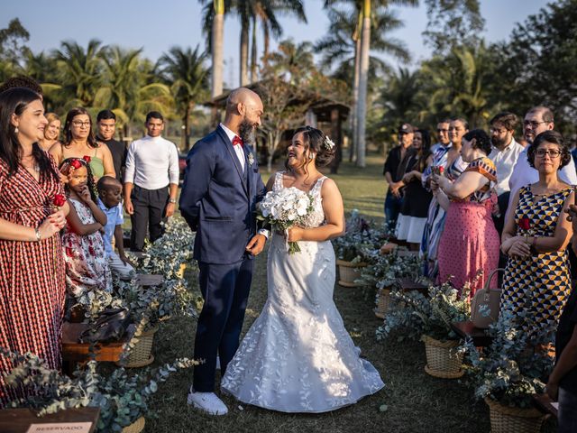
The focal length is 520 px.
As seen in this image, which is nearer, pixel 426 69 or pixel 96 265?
pixel 96 265

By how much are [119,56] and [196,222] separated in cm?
3938

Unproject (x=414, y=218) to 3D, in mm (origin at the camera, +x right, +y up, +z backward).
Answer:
(1982, -36, -8141)

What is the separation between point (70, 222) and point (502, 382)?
338 cm

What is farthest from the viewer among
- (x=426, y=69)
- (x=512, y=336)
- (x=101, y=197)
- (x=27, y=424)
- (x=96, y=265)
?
(x=426, y=69)

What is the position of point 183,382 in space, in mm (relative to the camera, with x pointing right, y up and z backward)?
(-947, -1491, -4656)

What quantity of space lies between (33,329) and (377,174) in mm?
30992

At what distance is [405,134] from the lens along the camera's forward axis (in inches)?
367

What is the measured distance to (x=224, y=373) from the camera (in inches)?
177

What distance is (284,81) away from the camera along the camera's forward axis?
30656 millimetres

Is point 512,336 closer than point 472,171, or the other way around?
point 512,336

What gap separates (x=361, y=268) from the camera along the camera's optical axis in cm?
789

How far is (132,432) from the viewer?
11.3 feet

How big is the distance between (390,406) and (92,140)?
437 cm

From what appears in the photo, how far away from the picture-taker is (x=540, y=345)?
3971mm

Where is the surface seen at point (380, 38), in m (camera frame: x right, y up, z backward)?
(7.40, 14.40, -41.78)

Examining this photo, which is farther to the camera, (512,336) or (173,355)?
(173,355)

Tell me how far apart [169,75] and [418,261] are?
149 ft

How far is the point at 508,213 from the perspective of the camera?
4551 millimetres

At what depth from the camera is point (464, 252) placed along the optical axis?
5.32 meters

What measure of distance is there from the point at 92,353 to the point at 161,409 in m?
0.96

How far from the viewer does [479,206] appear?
208 inches

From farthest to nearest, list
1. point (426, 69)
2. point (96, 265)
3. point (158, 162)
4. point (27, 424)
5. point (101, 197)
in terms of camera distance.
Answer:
point (426, 69) → point (158, 162) → point (101, 197) → point (96, 265) → point (27, 424)
